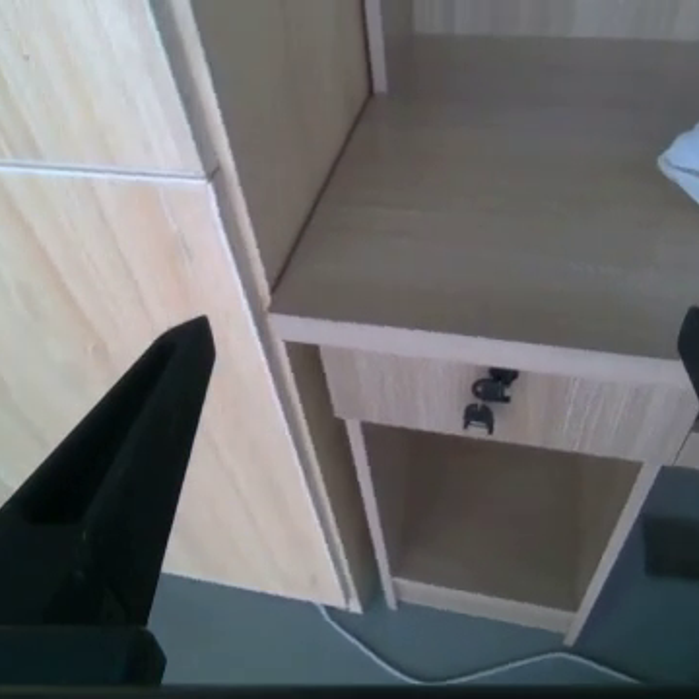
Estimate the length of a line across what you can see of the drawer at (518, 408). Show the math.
Actual span: about 27.6 cm
Opposite edges: (330, 386), (689, 428)
Span in the image = sqrt((689 - 330)^2 + (428 - 386)^2) = 361 px
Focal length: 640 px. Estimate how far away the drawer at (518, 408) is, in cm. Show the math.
Depth = focal length * actual span / span in the image = 640 * 27.6 / 361 = 48.9 cm
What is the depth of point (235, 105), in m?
0.377
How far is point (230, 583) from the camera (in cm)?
90.8
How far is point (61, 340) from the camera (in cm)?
53.0
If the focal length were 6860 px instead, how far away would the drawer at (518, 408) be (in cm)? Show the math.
Depth = focal length * actual span / span in the image = 6860 * 27.6 / 361 = 524.5 cm
